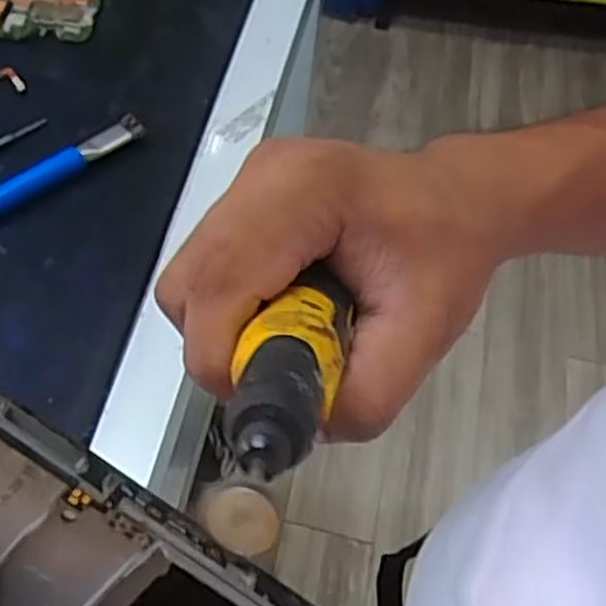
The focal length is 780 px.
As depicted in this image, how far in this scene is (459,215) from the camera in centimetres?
24.9

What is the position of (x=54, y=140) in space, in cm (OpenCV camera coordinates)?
(-12.2, -8.0, 37.0)

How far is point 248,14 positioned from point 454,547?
291 millimetres

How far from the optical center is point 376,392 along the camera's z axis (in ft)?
0.712

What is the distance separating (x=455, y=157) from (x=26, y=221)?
0.185m

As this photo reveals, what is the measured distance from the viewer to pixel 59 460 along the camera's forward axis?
5.18 inches

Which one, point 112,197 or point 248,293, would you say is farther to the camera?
point 112,197

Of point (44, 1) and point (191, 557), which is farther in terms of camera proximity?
point (44, 1)

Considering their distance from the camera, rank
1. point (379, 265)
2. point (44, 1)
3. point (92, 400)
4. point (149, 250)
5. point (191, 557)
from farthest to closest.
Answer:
point (44, 1) → point (149, 250) → point (92, 400) → point (379, 265) → point (191, 557)

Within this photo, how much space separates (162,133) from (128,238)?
2.48 inches

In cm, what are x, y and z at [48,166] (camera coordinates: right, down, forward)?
(-11.6, -6.2, 34.5)

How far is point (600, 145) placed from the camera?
0.982ft

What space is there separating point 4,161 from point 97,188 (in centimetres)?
5.1

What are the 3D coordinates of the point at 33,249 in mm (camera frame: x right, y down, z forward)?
(-118, -24, 330)

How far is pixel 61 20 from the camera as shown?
41.2 cm

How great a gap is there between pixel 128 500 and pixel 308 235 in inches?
4.13

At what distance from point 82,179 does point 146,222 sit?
0.037m

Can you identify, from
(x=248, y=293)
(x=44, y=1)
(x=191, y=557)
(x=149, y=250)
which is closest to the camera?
(x=191, y=557)

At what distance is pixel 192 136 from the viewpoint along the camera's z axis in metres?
0.374

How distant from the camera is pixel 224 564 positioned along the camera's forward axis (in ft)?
0.462

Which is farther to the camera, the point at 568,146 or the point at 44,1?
the point at 44,1

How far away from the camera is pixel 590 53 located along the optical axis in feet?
6.472

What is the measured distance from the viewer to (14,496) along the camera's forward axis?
13.7cm
